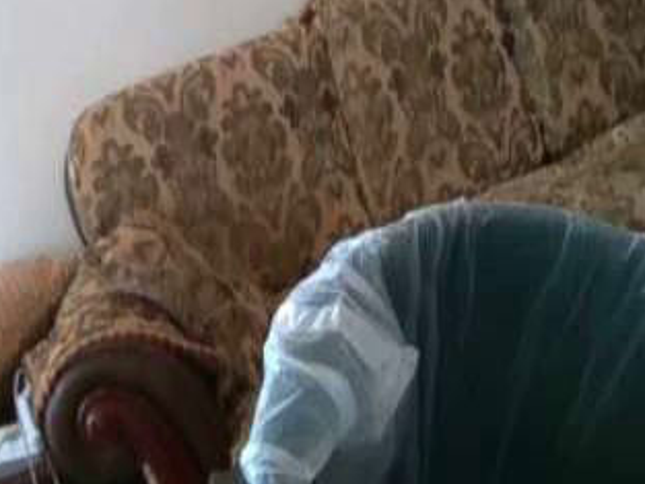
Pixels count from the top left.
A string stretched from the surface at x=46, y=406 to the surface at x=468, y=124 would measure four feet.
In camera coordinates, the surface at x=468, y=124 has a depth of six feet.
The image puts the surface at x=448, y=155 at a depth of six feet.
Measured in 3D, the distance from the surface at x=85, y=5 to the surface at x=231, y=330 is three feet.
The estimated depth of the surface at x=231, y=330 from the camera is five feet.
